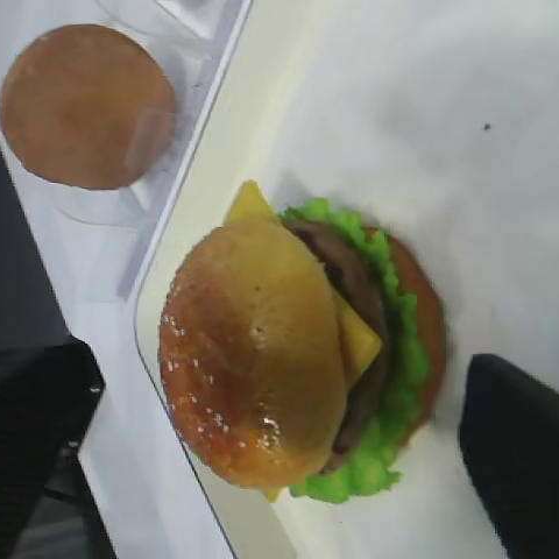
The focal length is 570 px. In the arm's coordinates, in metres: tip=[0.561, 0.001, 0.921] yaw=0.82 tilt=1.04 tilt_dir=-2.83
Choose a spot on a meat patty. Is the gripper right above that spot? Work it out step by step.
Meat patty: pixel (346, 270)
Spot straight below the gripper: (531, 353)
Offset right in the image: about -0.037 m
Offset up in the image: about 0.025 m
Image right, in the arm's axes = (cos(yaw), sin(yaw)) = (cos(0.82), sin(0.82)) = (0.682, 0.731)
Image up, in the arm's axes = (-sin(yaw), cos(yaw)) = (-0.731, 0.682)
Move = offset right * image right + offset up * image up = -0.037 * (0.682, 0.731) + 0.025 * (-0.731, 0.682) = (-0.044, -0.010) m
Target = tip + move = (0.561, 0.001) + (-0.044, -0.010) = (0.517, -0.009) m
Distance to move = sqrt((-0.044)^2 + (-0.010)^2) = 0.045 m
Lined up (within 0.02 m)? 0.045 >= 0.02, so no
